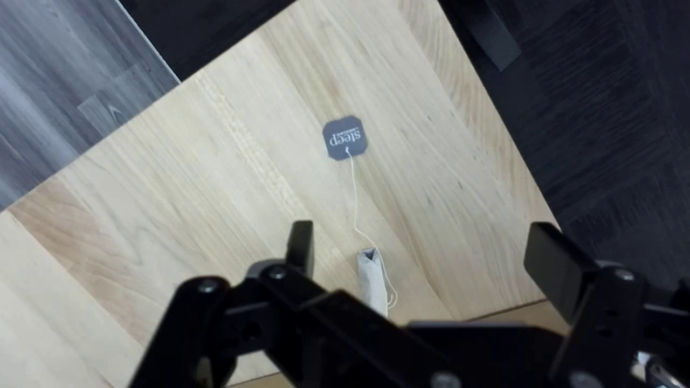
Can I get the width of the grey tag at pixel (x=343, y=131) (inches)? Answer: roughly 1.1 inches
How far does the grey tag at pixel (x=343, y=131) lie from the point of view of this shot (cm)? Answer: roughly 27.5 centimeters
